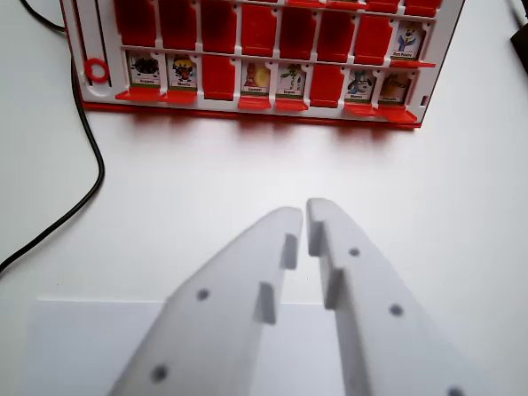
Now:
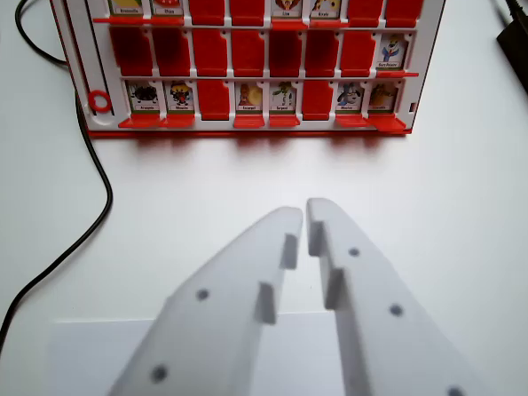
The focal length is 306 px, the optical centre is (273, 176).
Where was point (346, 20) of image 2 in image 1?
[364, 4]
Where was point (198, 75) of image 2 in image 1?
[204, 50]
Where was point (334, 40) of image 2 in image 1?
[350, 23]
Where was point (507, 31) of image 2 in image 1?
[521, 32]
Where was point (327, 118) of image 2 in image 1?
[335, 106]
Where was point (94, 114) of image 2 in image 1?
[90, 83]
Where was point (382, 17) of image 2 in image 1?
[401, 3]
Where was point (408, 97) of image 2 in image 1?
[421, 89]
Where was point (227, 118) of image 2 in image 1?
[231, 98]
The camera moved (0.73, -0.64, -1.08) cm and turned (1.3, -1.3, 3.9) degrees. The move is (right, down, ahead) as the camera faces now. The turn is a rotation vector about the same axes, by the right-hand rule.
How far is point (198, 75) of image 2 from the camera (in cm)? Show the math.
Same point in image 1: (204, 50)
Lens distortion: small
Corrected for the turn = (204, 50) rotated by (-1.3, 1.3, -3.9) degrees = (204, 63)
Shift in y = 63 − 75 = -12 px
Pixels from centre = 63 − 176 = -113 px
Depth = (focal length × move down − pixels from centre × move ahead) / shift = (306 × (-0.64) − (-113) × (-1.08)) / (-12) = (-195.84 − 122.04) / (-12) = -317.88 / (-12) = 26.5 cm
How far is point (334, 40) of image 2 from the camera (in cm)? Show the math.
Same point in image 1: (350, 23)
Lens distortion: small
Corrected for the turn = (350, 23) rotated by (-1.3, 1.3, -3.9) degrees = (346, 26)
Shift in y = 26 − 40 = -14 px
Pixels from centre = 26 − 176 = -150 px
Depth = (focal length × move down − pixels from centre × move ahead) / shift = (306 × (-0.64) − (-150) × (-1.08)) / (-14) = (-195.84 − 162) / (-14) = -357.84 / (-14) = 25.6 cm
